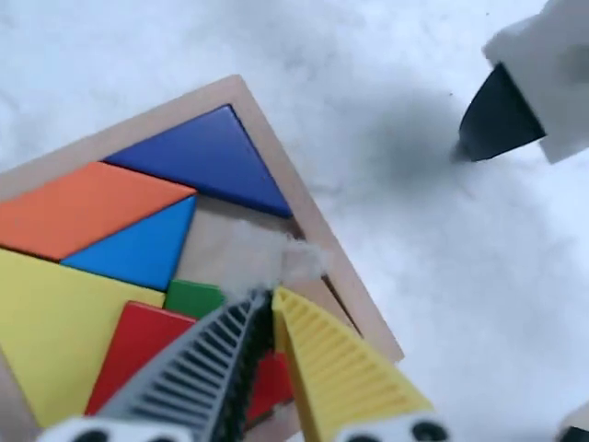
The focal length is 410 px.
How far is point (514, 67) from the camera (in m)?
0.111
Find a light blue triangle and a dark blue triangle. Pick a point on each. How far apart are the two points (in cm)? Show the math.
Light blue triangle: pixel (143, 249), depth ≈ 13.7 cm
Dark blue triangle: pixel (216, 151), depth ≈ 15.0 cm
Difference in the image plane ≈ 4.1 cm
Depth difference = 15.0 − 13.7 = 1.3 cm
Distance = √(difference in the image plane² + depth difference²) = √(4.1² + 1.3²) = 4.3 cm
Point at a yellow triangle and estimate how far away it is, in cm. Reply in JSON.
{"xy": [56, 322], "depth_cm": 12.9}
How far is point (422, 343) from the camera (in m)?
0.156
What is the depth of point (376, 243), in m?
0.162
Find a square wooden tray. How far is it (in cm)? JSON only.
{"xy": [318, 247], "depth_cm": 15.0}
